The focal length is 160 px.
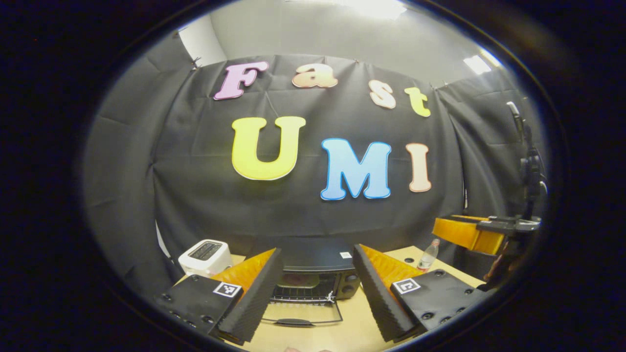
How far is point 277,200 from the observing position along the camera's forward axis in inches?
26.73

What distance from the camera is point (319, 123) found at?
701mm

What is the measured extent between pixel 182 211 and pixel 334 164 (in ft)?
2.841

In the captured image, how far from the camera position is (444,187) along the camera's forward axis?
792 millimetres

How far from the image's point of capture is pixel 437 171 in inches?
30.66

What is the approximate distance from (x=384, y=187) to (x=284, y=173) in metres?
0.492

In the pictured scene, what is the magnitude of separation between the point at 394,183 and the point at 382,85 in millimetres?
688

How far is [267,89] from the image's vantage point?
678mm

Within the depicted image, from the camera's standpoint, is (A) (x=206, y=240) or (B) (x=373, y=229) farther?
(B) (x=373, y=229)

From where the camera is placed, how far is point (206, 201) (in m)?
0.631

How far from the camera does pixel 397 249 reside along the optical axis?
76.5 cm

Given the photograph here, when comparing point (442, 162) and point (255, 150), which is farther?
point (442, 162)

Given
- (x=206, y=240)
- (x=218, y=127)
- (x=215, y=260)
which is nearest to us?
(x=215, y=260)

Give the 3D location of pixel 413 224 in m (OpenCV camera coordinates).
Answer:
(0.600, 0.309, 0.767)

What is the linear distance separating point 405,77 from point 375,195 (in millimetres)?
1010

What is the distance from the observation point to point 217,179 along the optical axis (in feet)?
2.089

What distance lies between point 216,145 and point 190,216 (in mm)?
458

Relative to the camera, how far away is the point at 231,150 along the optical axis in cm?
64.5

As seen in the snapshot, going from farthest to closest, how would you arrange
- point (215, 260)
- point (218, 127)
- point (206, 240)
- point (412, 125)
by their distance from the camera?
point (412, 125) → point (218, 127) → point (206, 240) → point (215, 260)

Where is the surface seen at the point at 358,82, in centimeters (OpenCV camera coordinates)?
(25.9, -63.5, 71.4)

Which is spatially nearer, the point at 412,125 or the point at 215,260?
the point at 215,260

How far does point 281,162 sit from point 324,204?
28.9 cm

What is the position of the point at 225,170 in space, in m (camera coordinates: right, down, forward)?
(-0.411, -0.043, 0.641)
